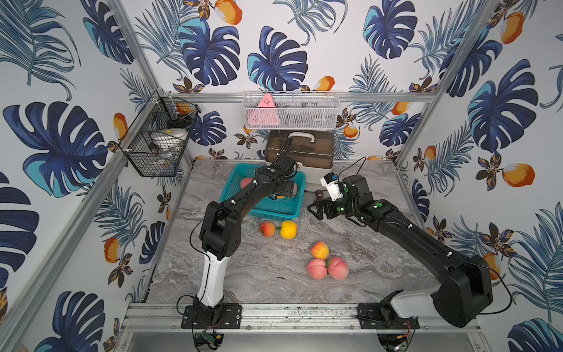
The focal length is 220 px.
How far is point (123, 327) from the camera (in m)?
0.74
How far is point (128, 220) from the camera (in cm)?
78.3
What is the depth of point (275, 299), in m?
0.80
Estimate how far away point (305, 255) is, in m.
0.91
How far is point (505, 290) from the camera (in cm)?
41.6
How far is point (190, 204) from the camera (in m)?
1.06
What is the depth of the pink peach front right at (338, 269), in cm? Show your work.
Endpoints: (330, 261), (346, 277)
Real size ≈ 7.9 cm
Apparent size = √((346 − 330)² + (277 − 261)²) = 23 px
Distance from the camera = focal length × real size ÷ apparent size = 220 × 7.9 ÷ 23 = 75.6 cm
